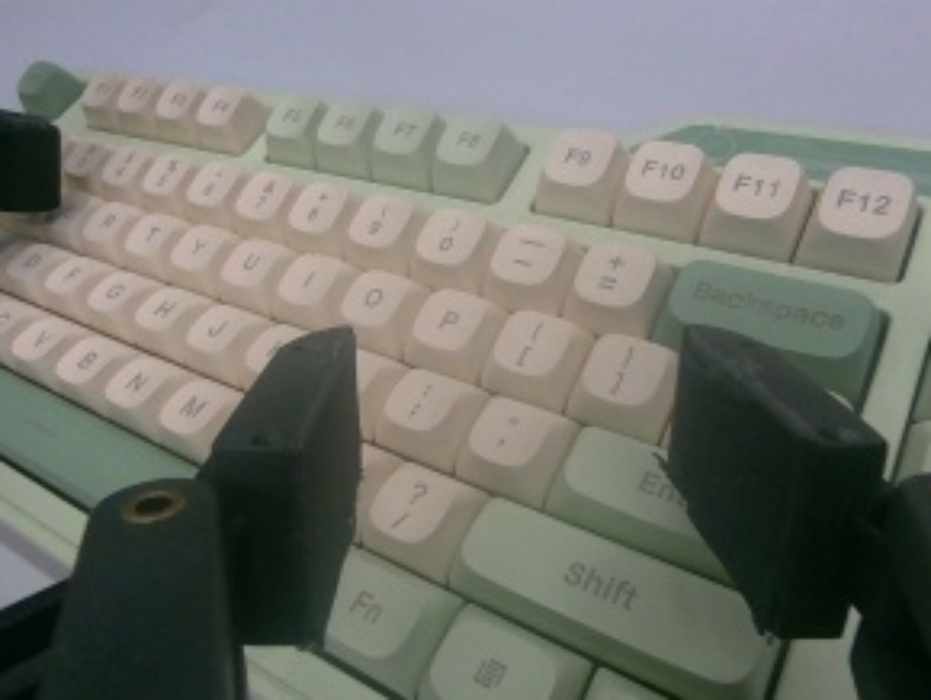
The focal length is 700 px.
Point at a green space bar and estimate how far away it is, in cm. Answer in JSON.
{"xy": [69, 447], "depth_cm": 15.1}
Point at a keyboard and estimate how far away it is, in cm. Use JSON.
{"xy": [40, 345], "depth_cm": 17.0}
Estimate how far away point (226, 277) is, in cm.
16.7
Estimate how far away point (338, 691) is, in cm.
11.3
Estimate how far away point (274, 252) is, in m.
0.167
